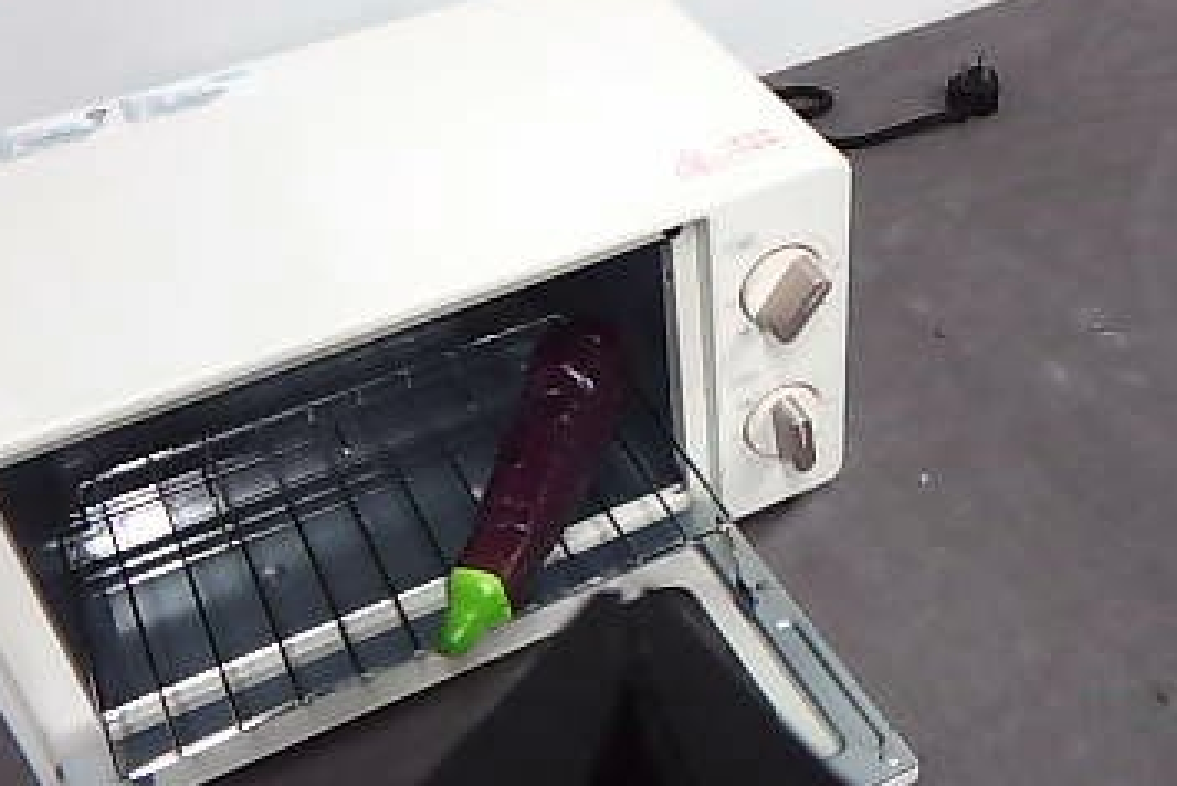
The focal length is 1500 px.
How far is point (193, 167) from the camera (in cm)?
60.3
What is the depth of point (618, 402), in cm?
63.1
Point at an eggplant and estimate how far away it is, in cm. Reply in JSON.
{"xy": [552, 449], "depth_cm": 60.4}
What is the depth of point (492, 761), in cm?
9.8
